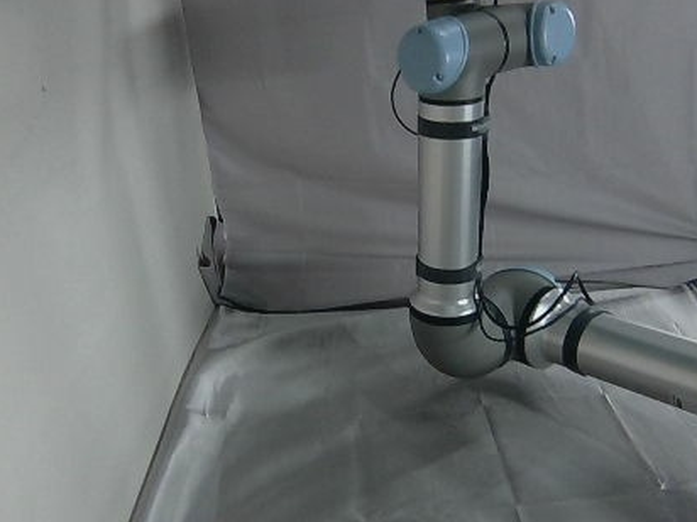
<question>i need the depth for the spot at (396,389)</question>
<answer>around 1183 millimetres</answer>
<question>Which is more close to camera, the spot at (354,411) or the spot at (295,502)?</question>
<answer>the spot at (295,502)</answer>
<question>Let me know the depth of the spot at (633,65).</question>
<answer>around 1310 millimetres</answer>
<question>Give the depth of the spot at (376,406) relative to the camera.</question>
<answer>around 1147 millimetres</answer>
<question>How far is the spot at (202,431) from me, looking through this camera?</question>
<answer>around 1076 millimetres</answer>
<question>Report the depth value at the spot at (251,460).</question>
<answer>around 1039 millimetres</answer>
